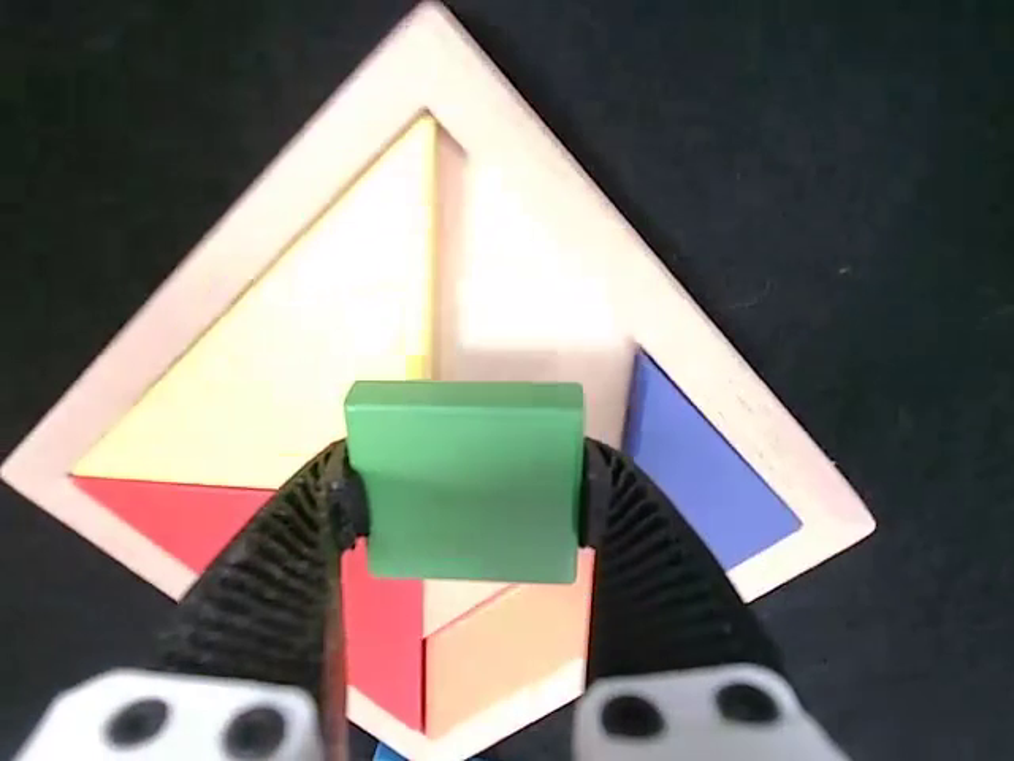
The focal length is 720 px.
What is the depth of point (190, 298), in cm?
12.8
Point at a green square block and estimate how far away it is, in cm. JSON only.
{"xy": [469, 466], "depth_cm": 11.3}
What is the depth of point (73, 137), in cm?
11.8
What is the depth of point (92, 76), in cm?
11.4
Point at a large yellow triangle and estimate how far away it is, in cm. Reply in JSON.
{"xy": [247, 405], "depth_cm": 13.7}
